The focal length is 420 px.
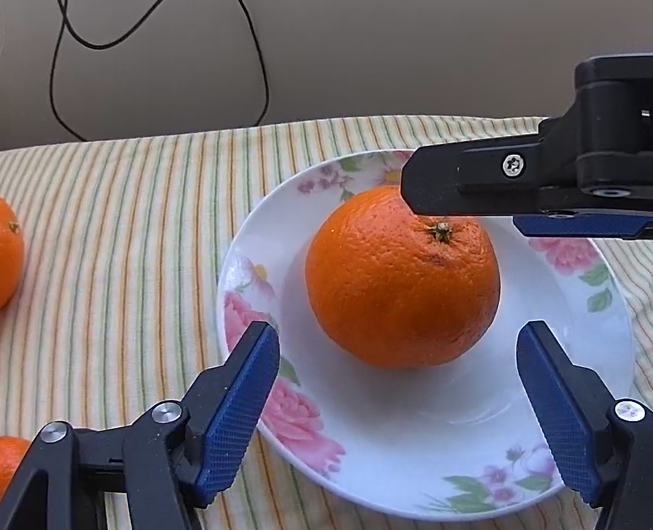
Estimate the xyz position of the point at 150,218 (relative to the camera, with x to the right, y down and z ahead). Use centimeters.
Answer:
(-9.8, -2.3, 21.6)

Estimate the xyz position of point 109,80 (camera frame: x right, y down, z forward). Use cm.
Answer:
(-24.9, -19.1, 38.7)

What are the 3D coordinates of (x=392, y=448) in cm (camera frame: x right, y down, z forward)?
(2.1, 6.6, 13.8)

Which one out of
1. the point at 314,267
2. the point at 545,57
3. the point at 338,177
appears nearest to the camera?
the point at 314,267

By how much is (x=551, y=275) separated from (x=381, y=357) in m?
0.102

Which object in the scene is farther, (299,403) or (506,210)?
(299,403)

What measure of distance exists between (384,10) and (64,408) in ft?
1.440

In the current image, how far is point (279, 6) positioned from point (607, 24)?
0.434 meters

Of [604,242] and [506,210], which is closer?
[506,210]

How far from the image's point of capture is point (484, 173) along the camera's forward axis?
8.6 cm

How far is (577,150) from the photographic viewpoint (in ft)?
0.182

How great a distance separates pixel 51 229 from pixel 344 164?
17.3 centimetres

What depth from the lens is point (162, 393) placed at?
0.161 metres

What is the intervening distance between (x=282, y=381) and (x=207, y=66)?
14.86 inches

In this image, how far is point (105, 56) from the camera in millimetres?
365

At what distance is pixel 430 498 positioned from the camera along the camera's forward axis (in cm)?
11.6

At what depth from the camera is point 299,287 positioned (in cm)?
17.7

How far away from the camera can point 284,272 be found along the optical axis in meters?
0.177

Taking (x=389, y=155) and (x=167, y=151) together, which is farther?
(x=167, y=151)

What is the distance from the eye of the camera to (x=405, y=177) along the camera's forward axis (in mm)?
109

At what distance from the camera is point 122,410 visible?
6.09 inches

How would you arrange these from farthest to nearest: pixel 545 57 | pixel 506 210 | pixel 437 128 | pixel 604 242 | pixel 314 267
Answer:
pixel 545 57 → pixel 437 128 → pixel 604 242 → pixel 314 267 → pixel 506 210

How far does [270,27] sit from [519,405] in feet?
1.329
